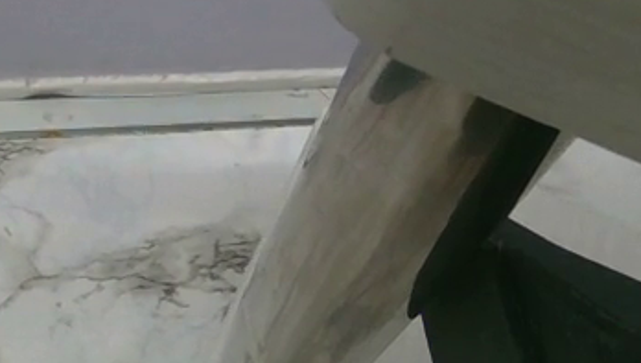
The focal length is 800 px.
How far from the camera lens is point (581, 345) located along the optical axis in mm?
91

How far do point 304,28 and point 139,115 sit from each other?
0.10 meters

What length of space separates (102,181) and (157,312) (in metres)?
0.08

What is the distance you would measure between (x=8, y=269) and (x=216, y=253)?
0.10m

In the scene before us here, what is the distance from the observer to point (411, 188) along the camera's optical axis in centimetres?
9.5

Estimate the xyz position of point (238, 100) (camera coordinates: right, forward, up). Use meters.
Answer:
(-0.048, 0.458, 0.047)

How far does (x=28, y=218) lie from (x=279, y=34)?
168 mm

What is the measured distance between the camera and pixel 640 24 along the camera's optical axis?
0.07 m

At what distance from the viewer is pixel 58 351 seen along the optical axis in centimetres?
36.8

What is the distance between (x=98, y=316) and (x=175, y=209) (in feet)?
0.23

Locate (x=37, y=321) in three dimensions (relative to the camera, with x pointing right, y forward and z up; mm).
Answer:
(-135, 372, -67)

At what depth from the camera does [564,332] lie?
0.312ft

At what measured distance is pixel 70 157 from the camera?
1.363ft

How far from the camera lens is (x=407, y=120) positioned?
89 millimetres

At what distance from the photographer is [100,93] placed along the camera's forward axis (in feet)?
1.44

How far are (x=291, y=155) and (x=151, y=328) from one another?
0.407 feet

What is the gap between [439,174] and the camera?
0.09 metres

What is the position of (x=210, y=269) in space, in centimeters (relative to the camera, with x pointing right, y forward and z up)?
(-5.6, 40.4, -4.4)
